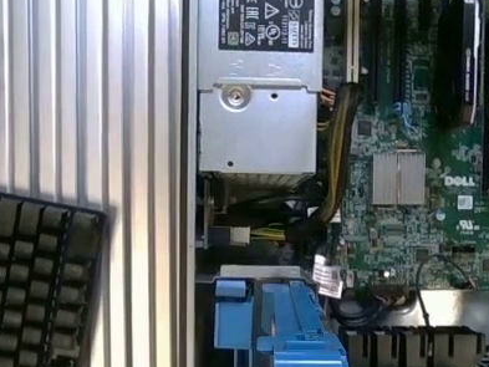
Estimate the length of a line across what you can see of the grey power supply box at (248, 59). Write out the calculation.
Real size: about 6.5 cm
Endpoints: (198, 59), (321, 61)
Apparent size = sqrt((321 - 198)^2 + (61 - 59)^2) = 123 px
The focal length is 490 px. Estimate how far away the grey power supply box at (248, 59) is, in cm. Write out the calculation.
Depth = focal length * real size / apparent size = 490 * 6.5 / 123 = 25.9 cm
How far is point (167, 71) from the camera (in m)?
0.426
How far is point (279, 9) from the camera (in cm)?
25.9
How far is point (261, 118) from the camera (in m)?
0.263
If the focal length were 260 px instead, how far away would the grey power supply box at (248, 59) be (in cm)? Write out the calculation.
Depth = focal length * real size / apparent size = 260 * 6.5 / 123 = 13.7 cm
